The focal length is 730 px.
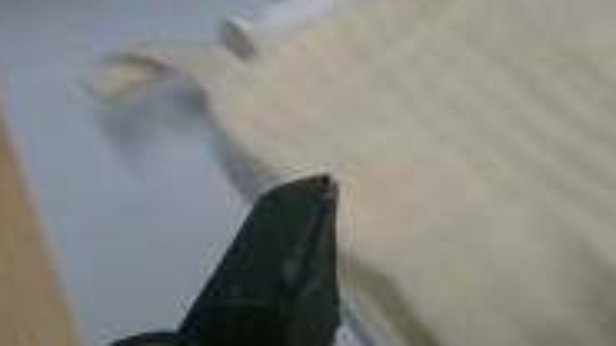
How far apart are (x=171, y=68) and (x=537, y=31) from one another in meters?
0.086

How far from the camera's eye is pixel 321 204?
0.297 ft

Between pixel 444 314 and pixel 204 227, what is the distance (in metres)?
0.055

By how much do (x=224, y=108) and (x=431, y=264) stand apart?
0.059m

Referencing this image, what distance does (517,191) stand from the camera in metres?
0.139

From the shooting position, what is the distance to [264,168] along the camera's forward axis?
15.6 centimetres

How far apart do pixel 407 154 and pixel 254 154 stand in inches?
1.28

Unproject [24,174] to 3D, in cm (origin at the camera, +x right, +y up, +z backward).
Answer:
(-6.4, -0.1, -18.0)

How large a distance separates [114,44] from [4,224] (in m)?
0.052

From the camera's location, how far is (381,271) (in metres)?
0.137

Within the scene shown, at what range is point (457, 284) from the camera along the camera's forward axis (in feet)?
0.434

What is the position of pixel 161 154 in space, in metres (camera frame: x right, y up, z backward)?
(-0.032, 0.004, -0.171)

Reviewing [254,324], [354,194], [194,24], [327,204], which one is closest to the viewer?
[254,324]

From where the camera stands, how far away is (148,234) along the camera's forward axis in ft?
0.527

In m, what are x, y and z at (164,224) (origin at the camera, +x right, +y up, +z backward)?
(-0.030, -0.011, -0.161)

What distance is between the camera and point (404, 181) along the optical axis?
0.147 meters

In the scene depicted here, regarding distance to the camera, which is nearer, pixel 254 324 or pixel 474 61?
pixel 254 324

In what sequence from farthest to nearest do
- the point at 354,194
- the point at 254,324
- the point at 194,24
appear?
the point at 194,24
the point at 354,194
the point at 254,324

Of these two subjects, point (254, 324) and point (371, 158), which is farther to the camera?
point (371, 158)

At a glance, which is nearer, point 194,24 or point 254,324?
point 254,324

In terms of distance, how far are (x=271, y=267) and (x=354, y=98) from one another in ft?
0.292

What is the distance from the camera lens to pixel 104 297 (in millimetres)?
156

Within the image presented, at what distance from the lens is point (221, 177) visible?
0.163m
